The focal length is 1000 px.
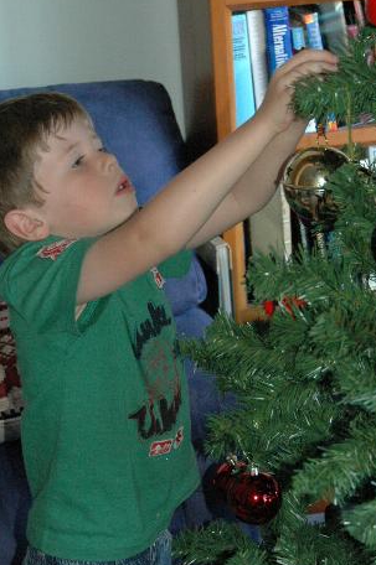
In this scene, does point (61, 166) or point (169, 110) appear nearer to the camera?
point (61, 166)

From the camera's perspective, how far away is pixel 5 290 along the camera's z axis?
1068 millimetres

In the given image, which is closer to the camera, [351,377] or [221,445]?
[351,377]

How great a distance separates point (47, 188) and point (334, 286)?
16.9 inches

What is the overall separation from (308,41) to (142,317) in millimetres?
1201

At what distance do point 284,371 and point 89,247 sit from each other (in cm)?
25

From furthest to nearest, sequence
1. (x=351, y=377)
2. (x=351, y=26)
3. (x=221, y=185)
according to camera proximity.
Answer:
(x=351, y=26) → (x=221, y=185) → (x=351, y=377)

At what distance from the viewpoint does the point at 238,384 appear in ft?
3.24

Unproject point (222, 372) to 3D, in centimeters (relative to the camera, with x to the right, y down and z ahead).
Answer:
(4, 9, 103)

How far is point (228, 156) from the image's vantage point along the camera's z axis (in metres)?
0.96

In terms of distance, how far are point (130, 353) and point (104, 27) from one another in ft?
5.05

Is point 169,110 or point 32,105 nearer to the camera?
point 32,105

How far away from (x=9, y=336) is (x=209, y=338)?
0.87 metres

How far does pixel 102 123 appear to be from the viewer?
2155 millimetres

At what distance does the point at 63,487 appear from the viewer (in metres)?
1.15

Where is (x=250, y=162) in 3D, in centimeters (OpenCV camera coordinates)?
(6, -12, 98)

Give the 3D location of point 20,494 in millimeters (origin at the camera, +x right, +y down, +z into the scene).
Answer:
(-272, 346, 1633)

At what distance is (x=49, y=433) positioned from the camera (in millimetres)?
1161

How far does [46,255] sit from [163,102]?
1.28 m

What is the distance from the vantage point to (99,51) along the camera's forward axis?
99.0 inches

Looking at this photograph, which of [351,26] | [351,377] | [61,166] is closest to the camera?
[351,377]

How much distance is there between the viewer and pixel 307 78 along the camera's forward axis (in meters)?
0.88

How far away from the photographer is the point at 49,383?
1.13 m
